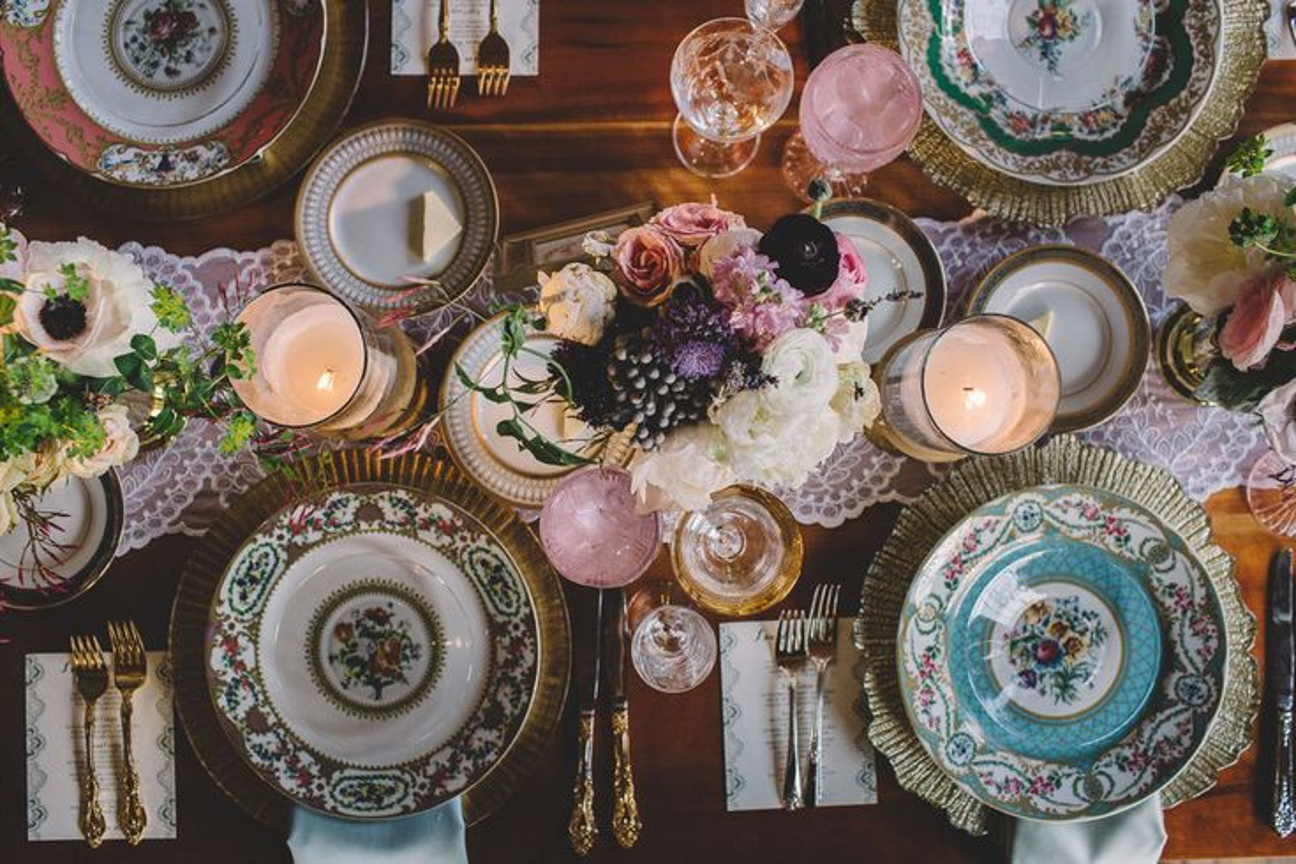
- how far away is the gold fork located at column 127, row 688 from the floral patterned dinner plate located at column 372, row 651
Use cm. Number only.
= 20.2
- Along the viewing direction, how far away is the floral patterned dinner plate located at column 372, row 651, in cm? Number only.
= 109.2
- Quick sanity check: the gold fork located at column 127, row 688 more than 73 cm out from the camera? Write 1 for yes and 0 for no.
= 1
- Tell me the distance from the viewpoint to point column 2, row 429. Use cm. Number only.
= 82.0
- How much distance separates the camera from the teal patterned plate located at column 1062, row 653, in cm? Number only.
= 110.5
